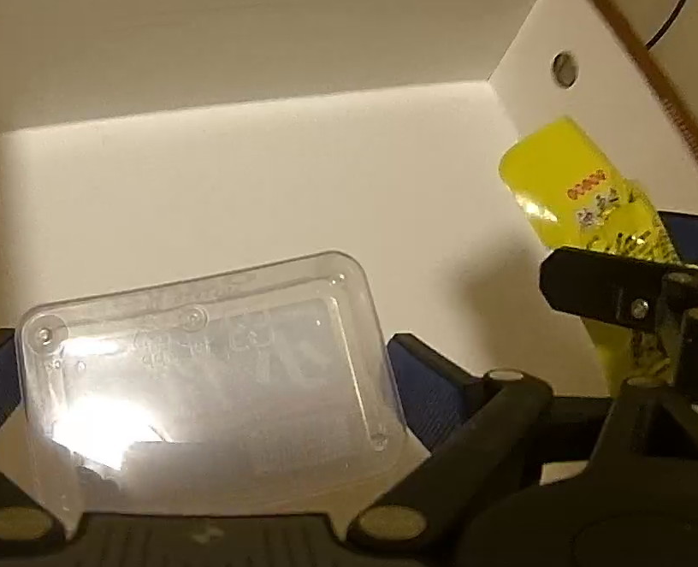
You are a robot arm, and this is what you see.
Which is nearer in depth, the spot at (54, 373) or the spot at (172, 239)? The spot at (54, 373)
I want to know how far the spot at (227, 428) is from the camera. 5.0 inches
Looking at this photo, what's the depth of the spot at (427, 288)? 12.9 inches
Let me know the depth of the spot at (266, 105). 13.6 inches
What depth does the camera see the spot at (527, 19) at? 14.1 inches
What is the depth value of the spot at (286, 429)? 5.1 inches
